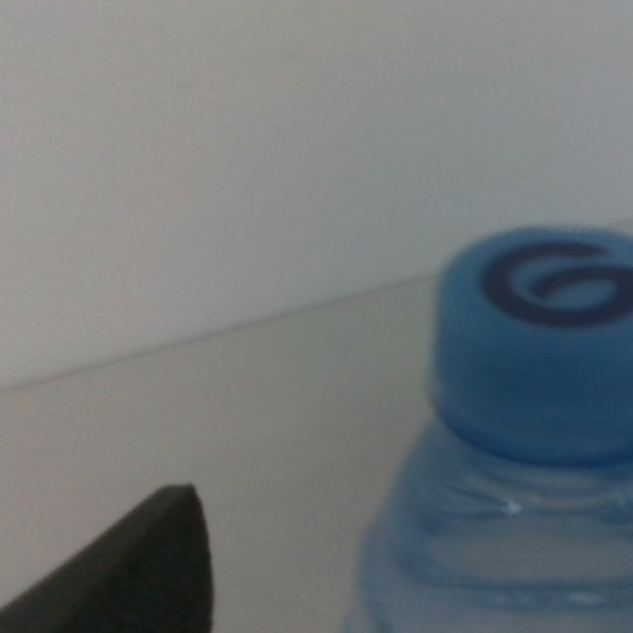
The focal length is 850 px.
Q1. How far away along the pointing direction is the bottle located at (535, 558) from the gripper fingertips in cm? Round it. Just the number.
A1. 13

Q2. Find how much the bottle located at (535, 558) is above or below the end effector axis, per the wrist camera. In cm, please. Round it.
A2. 10 down

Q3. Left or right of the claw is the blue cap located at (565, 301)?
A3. right

